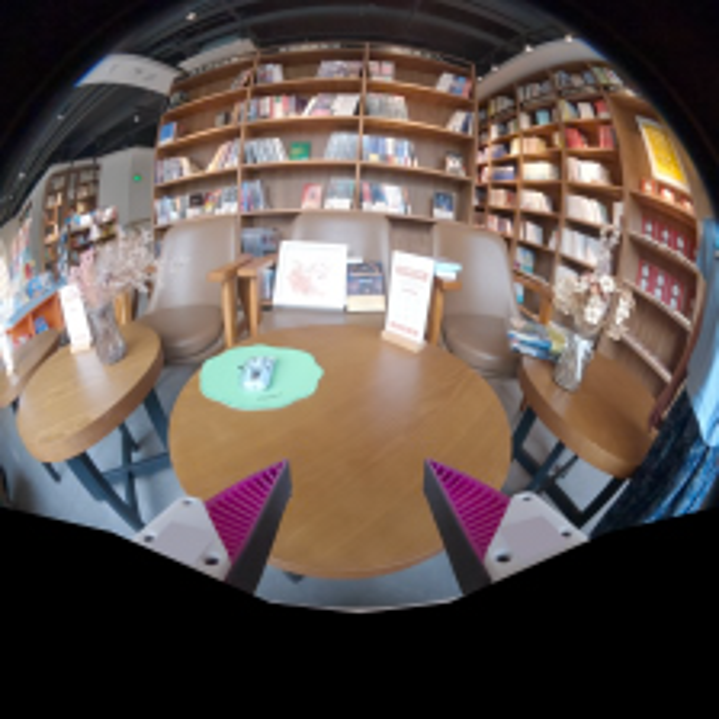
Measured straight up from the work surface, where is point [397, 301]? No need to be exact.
97 millimeters

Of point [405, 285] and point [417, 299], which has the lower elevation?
point [417, 299]

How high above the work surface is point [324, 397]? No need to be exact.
0 millimeters

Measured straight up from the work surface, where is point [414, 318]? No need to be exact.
70 millimeters

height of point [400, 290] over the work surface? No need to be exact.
126 millimeters

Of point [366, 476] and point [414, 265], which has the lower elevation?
point [366, 476]

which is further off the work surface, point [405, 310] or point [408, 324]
point [405, 310]

